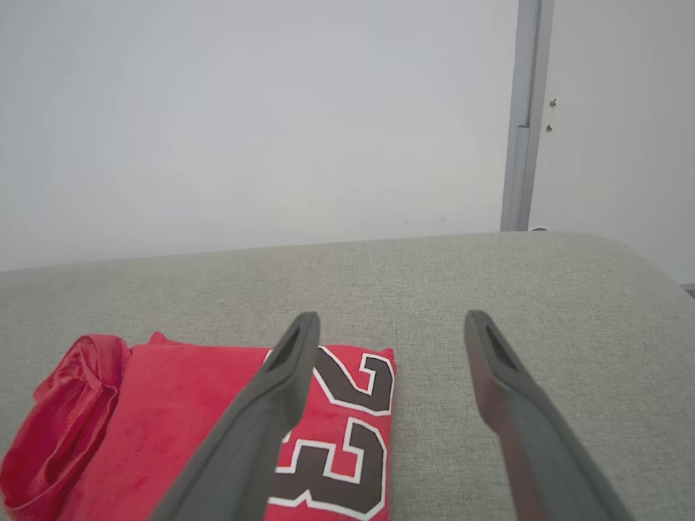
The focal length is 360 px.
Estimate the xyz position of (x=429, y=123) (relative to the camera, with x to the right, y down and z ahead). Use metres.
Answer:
(0.132, -0.221, 0.563)

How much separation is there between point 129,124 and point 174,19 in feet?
0.579

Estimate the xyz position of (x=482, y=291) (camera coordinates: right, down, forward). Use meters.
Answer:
(0.130, 0.031, 0.334)

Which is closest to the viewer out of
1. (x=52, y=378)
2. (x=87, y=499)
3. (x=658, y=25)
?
(x=87, y=499)

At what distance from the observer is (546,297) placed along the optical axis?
12.42 inches

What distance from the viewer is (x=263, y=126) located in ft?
1.914

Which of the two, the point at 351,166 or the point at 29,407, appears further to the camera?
the point at 351,166

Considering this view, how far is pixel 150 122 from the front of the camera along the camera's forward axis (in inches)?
23.22

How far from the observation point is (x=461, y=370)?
25.6 centimetres

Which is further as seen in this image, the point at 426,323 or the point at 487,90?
the point at 487,90

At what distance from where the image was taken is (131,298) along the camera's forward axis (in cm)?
41.2

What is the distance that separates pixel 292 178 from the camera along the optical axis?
62.2 cm

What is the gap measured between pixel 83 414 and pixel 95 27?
1.856 ft

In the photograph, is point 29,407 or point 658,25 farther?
point 658,25

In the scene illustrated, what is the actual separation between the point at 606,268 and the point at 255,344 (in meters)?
0.359

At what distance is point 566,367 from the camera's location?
24.4 cm

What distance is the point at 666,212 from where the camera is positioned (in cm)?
61.9

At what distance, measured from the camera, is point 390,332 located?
29.9 centimetres

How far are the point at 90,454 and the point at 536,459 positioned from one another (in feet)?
0.746

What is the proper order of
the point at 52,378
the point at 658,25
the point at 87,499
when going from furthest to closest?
the point at 658,25 > the point at 52,378 > the point at 87,499

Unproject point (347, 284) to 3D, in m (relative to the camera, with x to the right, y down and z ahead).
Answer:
(0.000, 0.025, 0.372)

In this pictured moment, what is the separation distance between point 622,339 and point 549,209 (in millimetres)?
436

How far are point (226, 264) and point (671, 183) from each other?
771mm
